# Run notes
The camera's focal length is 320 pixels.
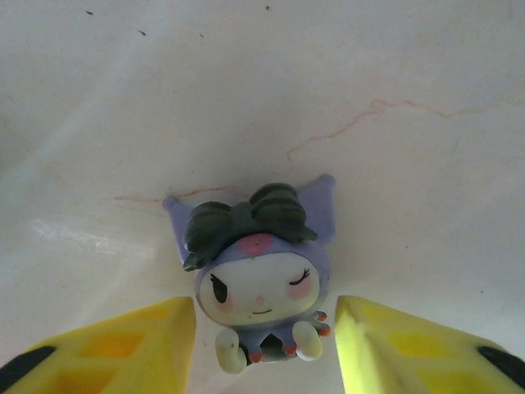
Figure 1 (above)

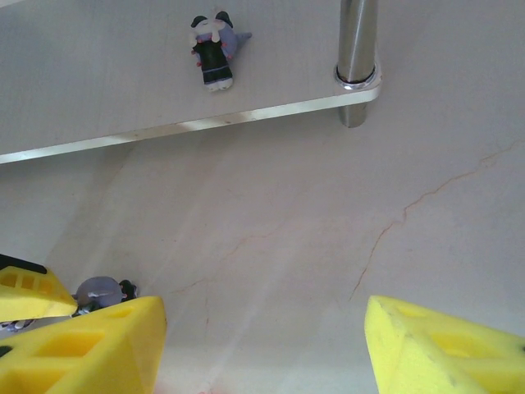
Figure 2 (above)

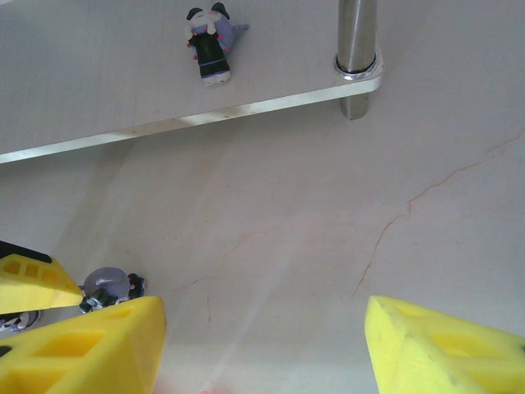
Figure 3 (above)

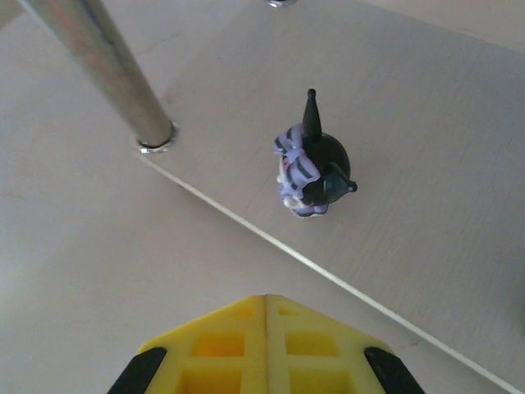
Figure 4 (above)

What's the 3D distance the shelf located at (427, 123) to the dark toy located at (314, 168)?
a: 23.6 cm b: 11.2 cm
b

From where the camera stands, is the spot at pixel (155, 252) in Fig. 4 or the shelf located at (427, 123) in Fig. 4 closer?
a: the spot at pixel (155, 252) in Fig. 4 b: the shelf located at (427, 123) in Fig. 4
b

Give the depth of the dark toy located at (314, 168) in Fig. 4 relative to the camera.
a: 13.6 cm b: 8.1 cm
a

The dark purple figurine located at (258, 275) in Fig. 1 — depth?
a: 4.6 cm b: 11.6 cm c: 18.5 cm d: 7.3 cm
d

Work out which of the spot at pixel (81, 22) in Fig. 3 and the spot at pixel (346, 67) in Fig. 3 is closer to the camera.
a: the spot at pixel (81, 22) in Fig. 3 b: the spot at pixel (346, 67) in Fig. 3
b

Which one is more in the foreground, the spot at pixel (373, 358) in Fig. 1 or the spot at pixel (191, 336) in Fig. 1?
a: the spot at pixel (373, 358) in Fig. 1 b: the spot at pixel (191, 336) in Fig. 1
a

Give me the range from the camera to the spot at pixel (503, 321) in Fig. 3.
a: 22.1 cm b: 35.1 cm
a

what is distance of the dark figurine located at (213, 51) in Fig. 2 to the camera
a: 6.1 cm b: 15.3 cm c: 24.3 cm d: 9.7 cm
c

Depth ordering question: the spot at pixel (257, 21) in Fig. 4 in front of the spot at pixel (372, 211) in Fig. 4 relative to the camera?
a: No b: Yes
a

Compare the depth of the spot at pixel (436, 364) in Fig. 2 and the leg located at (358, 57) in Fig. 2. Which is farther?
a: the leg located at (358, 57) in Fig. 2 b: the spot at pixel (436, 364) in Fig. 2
a

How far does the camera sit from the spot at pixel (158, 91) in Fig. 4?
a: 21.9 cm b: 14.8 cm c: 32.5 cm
c

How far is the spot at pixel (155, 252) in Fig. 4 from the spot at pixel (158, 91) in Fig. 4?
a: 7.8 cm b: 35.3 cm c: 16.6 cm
c

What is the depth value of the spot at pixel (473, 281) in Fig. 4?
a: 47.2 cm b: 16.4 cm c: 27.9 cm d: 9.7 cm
b

